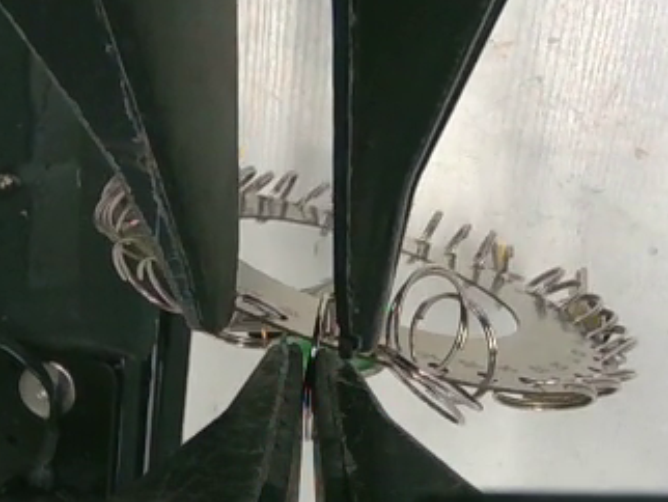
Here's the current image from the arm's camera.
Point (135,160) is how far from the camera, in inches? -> About 4.3 inches
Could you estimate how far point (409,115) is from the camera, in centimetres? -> About 9.7 centimetres
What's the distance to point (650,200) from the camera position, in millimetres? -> About 358 millimetres
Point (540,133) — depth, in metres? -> About 0.362 metres
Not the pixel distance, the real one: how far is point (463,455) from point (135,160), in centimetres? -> About 31.4 centimetres
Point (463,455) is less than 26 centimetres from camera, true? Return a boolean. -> False
